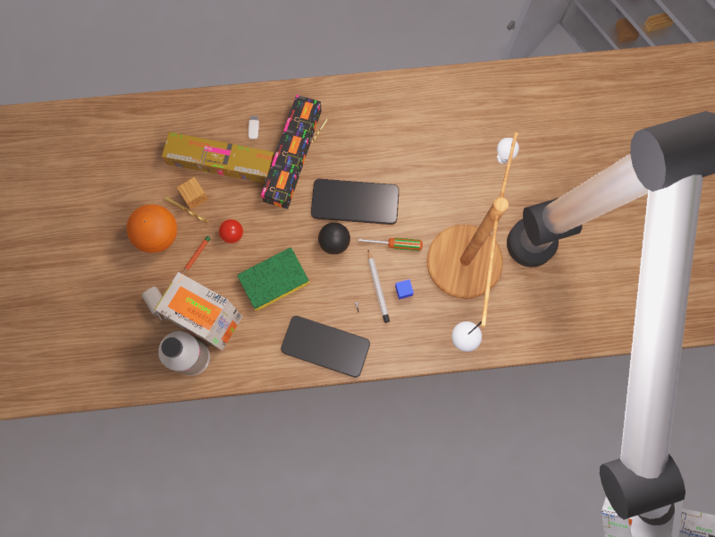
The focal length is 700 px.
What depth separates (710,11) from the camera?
188.8cm

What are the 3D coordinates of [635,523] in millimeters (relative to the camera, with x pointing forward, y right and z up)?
(909, 359, -328)

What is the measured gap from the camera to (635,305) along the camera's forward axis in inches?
48.62

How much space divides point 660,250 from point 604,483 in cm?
30.1

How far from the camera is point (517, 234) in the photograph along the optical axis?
48.31 inches

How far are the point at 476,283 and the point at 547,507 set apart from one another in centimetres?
104.7

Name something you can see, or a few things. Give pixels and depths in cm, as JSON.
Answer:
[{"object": "block", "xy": [192, 192], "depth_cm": 123.9}, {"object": "plug", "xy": [253, 127], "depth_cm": 130.0}, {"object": "phone", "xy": [355, 201], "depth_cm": 126.7}, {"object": "ball", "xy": [465, 338], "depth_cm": 98.5}]

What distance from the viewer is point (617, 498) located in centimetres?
81.8

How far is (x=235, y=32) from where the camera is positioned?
91.69 inches

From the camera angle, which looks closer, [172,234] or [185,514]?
[172,234]

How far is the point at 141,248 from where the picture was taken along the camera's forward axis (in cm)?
120.0

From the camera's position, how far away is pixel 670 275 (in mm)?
731

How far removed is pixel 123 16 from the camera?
2339 millimetres

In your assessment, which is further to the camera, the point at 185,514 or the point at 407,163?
the point at 185,514

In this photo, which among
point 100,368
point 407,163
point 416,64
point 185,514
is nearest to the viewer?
point 100,368

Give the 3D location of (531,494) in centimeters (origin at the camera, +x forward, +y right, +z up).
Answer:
(199.2, 49.2, -63.8)

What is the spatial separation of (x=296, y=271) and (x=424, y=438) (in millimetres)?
987

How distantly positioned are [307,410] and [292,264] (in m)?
0.921
